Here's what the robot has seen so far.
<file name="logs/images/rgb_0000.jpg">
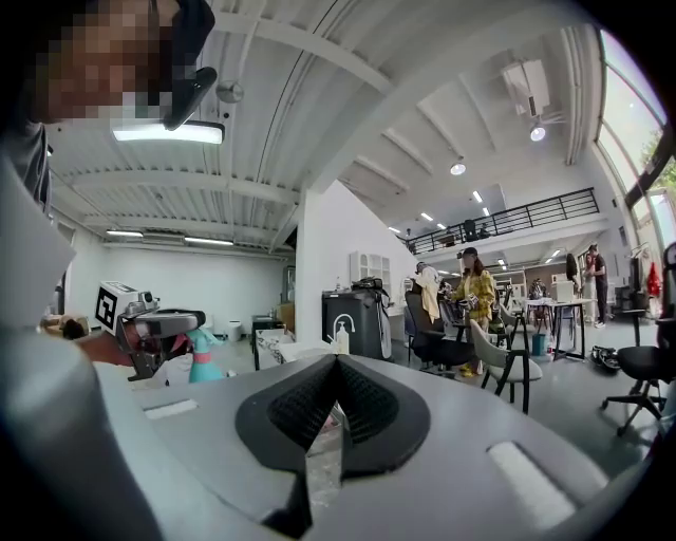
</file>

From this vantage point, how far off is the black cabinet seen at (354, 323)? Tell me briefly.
156 centimeters or so.
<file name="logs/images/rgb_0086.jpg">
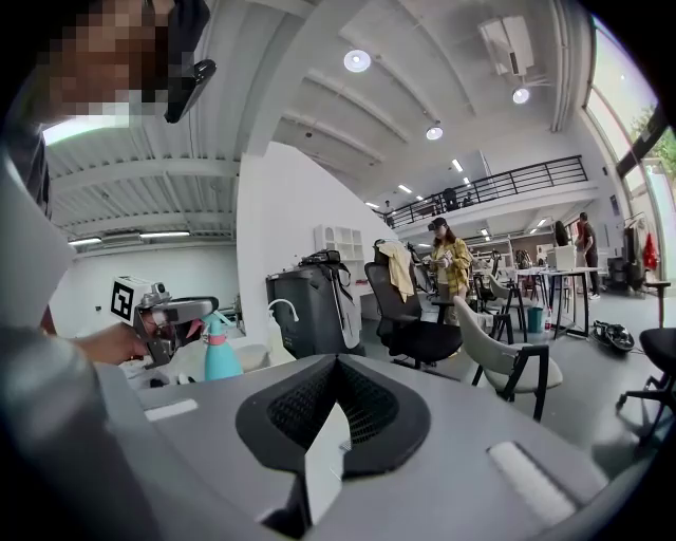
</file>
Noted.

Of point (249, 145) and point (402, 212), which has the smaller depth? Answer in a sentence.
That would be point (249, 145).
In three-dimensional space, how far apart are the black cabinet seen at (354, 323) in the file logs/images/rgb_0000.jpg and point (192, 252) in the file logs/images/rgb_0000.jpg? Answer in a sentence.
My estimate is 476 centimeters.
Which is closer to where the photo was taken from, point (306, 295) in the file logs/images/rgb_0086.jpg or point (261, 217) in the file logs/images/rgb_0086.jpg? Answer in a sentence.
Point (306, 295) in the file logs/images/rgb_0086.jpg is closest.
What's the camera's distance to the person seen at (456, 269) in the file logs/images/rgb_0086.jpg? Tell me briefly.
Close to 136 centimeters.
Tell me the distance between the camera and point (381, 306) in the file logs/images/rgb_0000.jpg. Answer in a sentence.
That's 173 centimeters.
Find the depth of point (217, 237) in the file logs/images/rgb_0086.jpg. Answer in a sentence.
I'd estimate 368 centimeters.
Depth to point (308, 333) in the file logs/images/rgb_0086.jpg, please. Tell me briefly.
119 centimeters from the camera.
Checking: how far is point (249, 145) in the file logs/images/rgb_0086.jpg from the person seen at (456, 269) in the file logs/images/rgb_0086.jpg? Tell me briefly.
Somewhere around 238 centimeters.
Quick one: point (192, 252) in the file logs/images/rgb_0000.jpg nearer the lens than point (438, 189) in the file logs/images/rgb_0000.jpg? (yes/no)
yes
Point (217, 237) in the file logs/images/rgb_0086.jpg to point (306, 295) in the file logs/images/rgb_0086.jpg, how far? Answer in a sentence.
I'd say 416 centimeters.
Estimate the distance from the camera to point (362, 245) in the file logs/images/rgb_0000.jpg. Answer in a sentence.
The depth is 341 centimeters.
